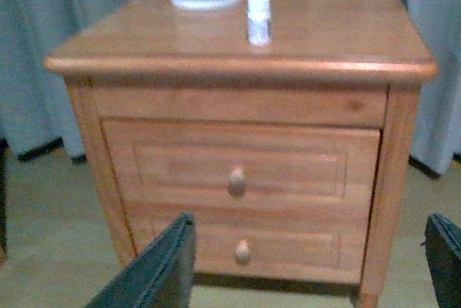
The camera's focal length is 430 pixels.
What about the nightstand near (x=253, y=66), within 100 cm of the jaw tips? True or false?

true

